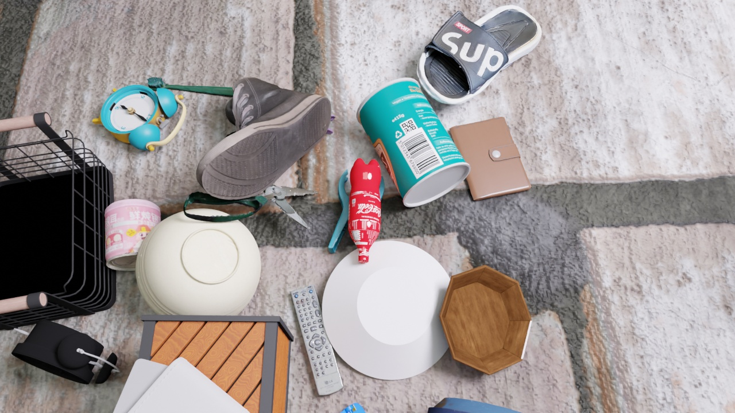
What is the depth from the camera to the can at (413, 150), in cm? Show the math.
Opposite edges: (377, 90), (443, 195)
True size across the view ≈ 16.8 cm
Size in pixels = sqrt((443 - 377)^2 + (195 - 90)^2) = 124 px
Focal length ≈ 530 px
Distance from the camera = focal length * true size / size in pixels = 530 * 16.8 / 124 = 71.8 cm
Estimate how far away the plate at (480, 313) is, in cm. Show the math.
Opposite edges: (486, 265), (486, 374)
True size across the view ≈ 13.4 cm
Size in pixels = 374 - 265 = 109 px
Distance from the camera = focal length * true size / size in pixels = 530 * 13.4 / 109 = 65.2 cm
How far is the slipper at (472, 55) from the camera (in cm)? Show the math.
Opposite edges: (424, 89), (524, 9)
True size across the view ≈ 19.0 cm
Size in pixels = sqrt((524 - 424)^2 + (89 - 9)^2) = 128 px
Distance from the camera = focal length * true size / size in pixels = 530 * 19.0 / 128 = 78.7 cm
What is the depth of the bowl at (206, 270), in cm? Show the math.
Opposite edges: (135, 264), (261, 264)
True size across the view ≈ 15.1 cm
Size in pixels = 261 - 135 = 126 px
Distance from the camera = focal length * true size / size in pixels = 530 * 15.1 / 126 = 63.5 cm
